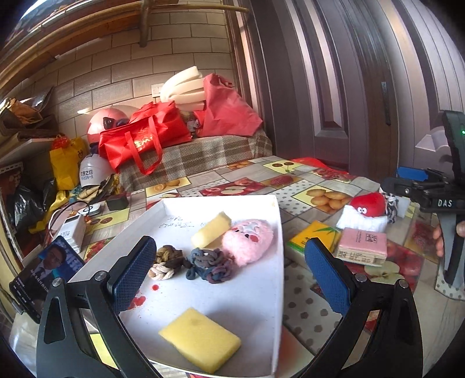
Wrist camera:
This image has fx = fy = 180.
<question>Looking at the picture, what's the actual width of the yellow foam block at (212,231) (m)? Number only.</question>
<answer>0.024</answer>
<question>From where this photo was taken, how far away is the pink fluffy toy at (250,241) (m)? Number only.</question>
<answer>0.212</answer>
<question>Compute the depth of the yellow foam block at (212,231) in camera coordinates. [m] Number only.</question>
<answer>0.230</answer>
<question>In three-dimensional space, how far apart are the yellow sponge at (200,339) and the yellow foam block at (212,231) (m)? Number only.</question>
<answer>0.141</answer>
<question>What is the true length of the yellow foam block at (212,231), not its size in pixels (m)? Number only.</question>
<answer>0.062</answer>
